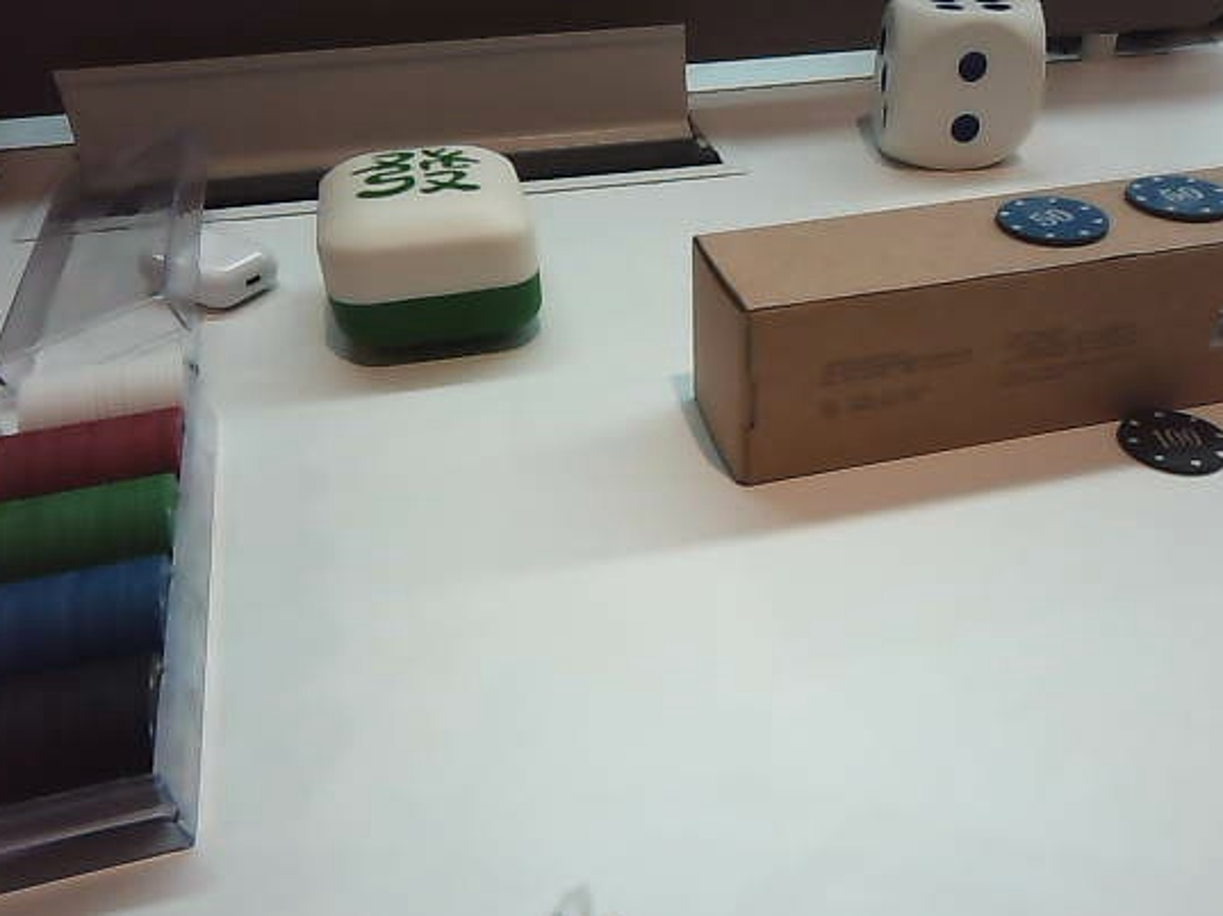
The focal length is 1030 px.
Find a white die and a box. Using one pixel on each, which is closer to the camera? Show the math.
White die: at (959, 62), depth: about 55.8 cm
Box: at (907, 331), depth: about 34.5 cm
Compare the depths: 34.5 < 55.8
Closer to the camera: box
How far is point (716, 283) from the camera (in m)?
0.35
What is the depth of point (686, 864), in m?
0.25
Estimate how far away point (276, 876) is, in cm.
24.8
